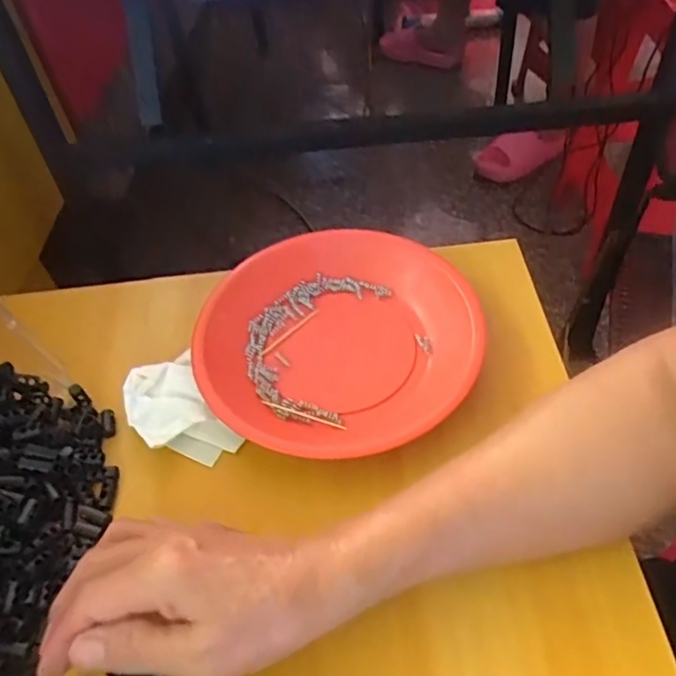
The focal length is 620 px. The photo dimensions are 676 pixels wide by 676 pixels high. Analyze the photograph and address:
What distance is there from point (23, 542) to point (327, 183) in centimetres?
117.2

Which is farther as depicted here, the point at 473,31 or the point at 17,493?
the point at 473,31

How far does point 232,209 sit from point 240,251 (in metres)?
0.101

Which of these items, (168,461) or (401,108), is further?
(401,108)

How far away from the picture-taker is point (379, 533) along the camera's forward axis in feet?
1.005

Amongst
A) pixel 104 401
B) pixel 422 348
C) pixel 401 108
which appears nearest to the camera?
pixel 422 348

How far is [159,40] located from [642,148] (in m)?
1.064

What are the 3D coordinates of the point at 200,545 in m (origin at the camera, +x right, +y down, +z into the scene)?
(-0.066, 0.100, 0.299)

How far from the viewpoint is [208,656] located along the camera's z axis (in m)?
0.279

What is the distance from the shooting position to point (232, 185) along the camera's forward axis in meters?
1.215

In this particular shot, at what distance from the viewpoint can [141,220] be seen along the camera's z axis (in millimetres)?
1237

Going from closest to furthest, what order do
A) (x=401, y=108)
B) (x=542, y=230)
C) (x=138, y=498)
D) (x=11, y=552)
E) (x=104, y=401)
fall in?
(x=11, y=552), (x=138, y=498), (x=104, y=401), (x=542, y=230), (x=401, y=108)

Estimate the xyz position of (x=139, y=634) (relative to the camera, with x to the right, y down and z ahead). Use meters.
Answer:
(-0.092, 0.138, 0.289)

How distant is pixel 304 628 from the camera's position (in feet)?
0.951

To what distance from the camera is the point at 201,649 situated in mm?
279

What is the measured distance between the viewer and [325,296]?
480 mm

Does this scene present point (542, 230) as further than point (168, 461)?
Yes

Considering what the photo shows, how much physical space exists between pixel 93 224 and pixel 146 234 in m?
0.101

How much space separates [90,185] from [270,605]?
106.0 cm

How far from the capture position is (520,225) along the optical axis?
49.50 inches

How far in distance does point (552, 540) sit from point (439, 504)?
0.063 meters

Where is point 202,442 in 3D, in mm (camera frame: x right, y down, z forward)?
(-89, 69, 407)

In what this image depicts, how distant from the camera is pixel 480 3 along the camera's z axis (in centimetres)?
183.1
